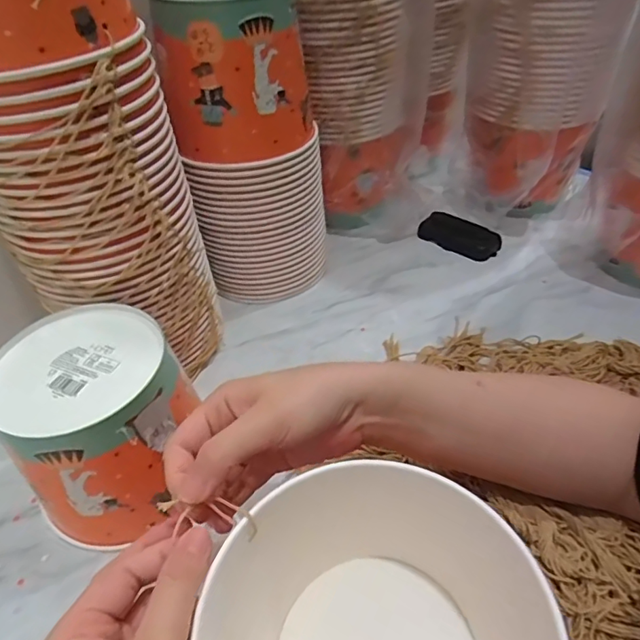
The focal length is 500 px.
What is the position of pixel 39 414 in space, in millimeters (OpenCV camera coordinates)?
(-192, 65, 338)

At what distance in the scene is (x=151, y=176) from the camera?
40.7 cm

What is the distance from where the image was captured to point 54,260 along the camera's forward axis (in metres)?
0.412

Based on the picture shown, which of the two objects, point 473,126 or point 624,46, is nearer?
point 624,46

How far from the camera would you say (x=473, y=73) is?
63.0 cm

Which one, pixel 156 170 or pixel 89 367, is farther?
pixel 156 170

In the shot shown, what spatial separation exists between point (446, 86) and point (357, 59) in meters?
0.199

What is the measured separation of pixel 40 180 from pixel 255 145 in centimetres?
19.9

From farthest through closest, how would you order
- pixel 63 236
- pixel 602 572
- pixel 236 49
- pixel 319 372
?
pixel 236 49 → pixel 63 236 → pixel 602 572 → pixel 319 372

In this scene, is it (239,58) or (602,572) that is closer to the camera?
(602,572)

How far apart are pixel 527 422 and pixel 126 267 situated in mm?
336

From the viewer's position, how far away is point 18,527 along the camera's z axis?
40.9cm

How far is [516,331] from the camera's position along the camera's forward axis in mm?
536

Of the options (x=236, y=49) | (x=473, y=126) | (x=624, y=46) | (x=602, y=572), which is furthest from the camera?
(x=473, y=126)

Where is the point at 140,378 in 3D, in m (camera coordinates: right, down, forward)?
(-0.128, 0.042, 0.356)

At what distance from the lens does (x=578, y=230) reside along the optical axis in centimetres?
59.0

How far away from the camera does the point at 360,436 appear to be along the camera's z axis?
1.008 feet

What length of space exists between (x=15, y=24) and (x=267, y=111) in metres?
0.212

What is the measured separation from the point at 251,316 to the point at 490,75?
1.329ft

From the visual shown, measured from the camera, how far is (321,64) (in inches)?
22.20

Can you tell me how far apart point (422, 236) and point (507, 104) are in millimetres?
183

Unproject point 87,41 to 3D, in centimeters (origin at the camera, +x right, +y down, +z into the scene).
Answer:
(-15.2, -18.1, 33.7)

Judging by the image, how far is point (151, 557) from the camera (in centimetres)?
24.9
